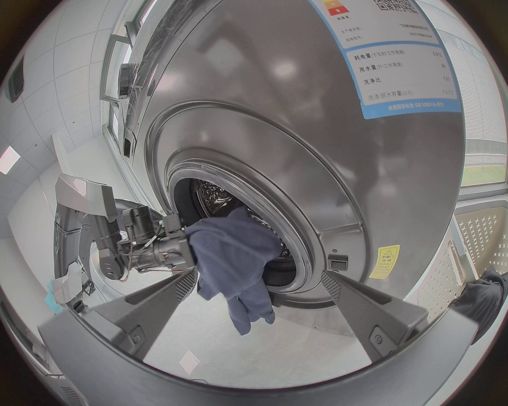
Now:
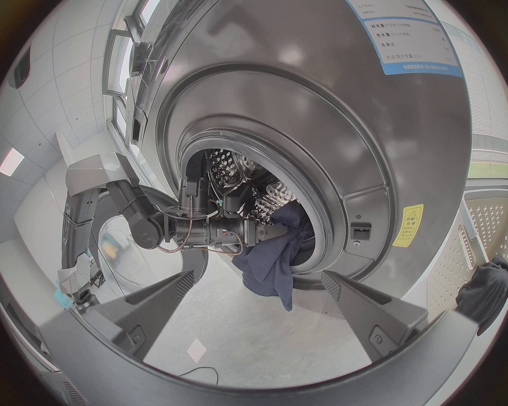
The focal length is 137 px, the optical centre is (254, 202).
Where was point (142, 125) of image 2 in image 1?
[132, 145]
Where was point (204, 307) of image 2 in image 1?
[194, 321]
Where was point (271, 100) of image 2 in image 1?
[248, 140]
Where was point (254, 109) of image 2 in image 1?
[233, 147]
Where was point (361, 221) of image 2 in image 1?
[338, 254]
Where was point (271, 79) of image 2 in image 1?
[247, 120]
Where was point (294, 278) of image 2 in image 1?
[281, 296]
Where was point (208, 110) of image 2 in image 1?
[191, 142]
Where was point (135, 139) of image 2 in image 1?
[126, 155]
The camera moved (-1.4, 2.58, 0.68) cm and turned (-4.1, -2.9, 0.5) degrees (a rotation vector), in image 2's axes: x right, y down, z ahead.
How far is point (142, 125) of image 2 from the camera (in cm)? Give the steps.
Match in image 1: (132, 145)
Lens distortion: too large to triangulate
Estimated depth: about 22.1 cm
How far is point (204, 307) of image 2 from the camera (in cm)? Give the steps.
Match in image 1: (194, 321)
Lens distortion: too large to triangulate
Estimated depth: about 60.3 cm
